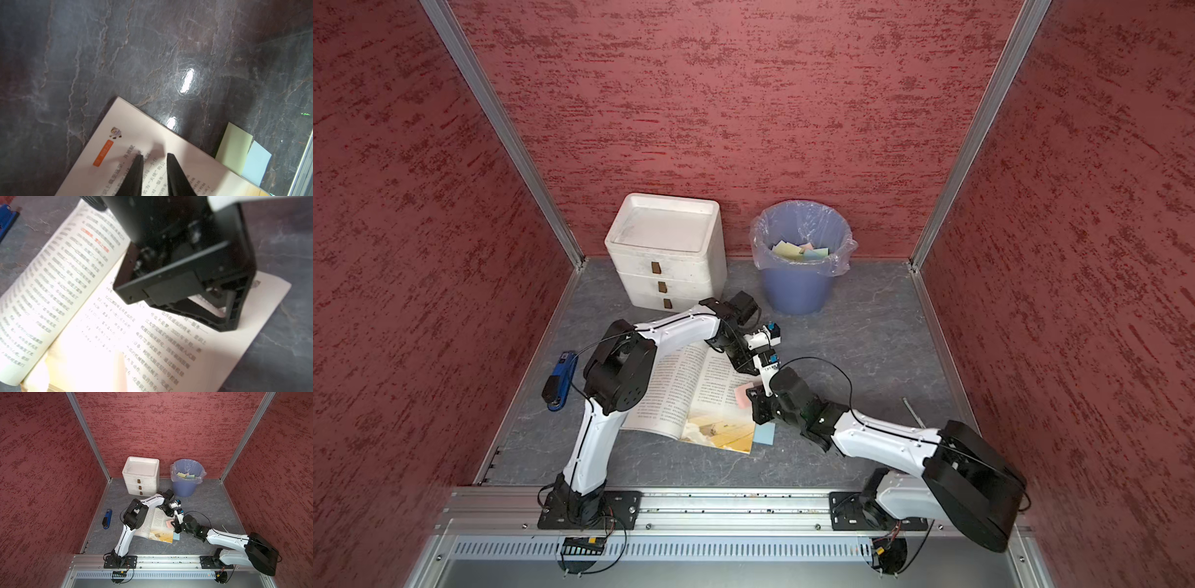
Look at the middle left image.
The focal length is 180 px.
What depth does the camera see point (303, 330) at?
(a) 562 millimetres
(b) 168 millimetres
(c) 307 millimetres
(b)
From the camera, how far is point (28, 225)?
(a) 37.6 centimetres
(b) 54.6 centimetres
(a)
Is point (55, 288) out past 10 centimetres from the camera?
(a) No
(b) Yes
(b)
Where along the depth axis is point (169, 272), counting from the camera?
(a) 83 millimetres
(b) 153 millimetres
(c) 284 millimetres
(a)
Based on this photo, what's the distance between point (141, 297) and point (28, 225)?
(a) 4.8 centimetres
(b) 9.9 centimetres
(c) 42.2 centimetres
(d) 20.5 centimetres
(c)
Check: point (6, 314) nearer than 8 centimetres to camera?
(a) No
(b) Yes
(a)
